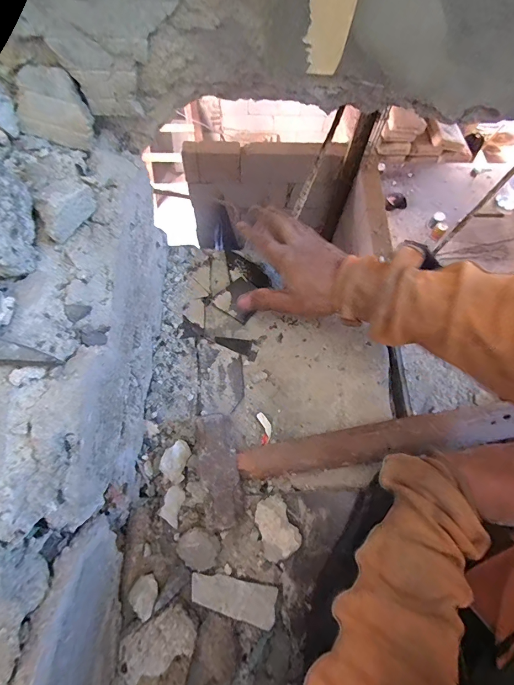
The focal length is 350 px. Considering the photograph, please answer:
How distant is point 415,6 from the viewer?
20.8 centimetres

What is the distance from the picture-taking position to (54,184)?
0.786 ft

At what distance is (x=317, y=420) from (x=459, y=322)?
0.565 ft

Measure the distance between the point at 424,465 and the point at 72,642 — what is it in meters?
0.268

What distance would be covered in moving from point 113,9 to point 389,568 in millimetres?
427

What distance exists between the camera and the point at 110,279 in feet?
0.828

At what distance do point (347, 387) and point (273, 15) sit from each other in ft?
1.079

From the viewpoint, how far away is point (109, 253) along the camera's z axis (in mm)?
253

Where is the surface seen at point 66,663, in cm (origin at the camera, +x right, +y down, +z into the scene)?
(-10.6, 17.9, 20.2)

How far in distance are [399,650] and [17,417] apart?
0.946 ft

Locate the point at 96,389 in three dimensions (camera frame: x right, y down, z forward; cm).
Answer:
(-10.4, 3.0, 22.8)

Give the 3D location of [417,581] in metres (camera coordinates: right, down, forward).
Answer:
(0.117, 0.174, 0.263)

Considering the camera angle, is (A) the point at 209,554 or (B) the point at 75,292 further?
(A) the point at 209,554

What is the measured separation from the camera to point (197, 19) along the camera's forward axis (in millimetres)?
221

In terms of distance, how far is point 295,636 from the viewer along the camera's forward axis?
30.9 centimetres

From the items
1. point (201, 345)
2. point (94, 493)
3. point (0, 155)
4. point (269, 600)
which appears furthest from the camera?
point (201, 345)

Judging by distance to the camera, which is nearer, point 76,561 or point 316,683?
point 76,561

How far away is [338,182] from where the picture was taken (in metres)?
2.013

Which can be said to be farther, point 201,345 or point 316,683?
point 201,345

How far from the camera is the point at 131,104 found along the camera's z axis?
26.3 cm

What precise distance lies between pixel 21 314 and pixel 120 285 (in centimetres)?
6.8

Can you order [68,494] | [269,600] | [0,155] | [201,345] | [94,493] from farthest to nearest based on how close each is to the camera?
1. [201,345]
2. [269,600]
3. [0,155]
4. [94,493]
5. [68,494]

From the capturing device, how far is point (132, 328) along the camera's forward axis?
0.977 feet
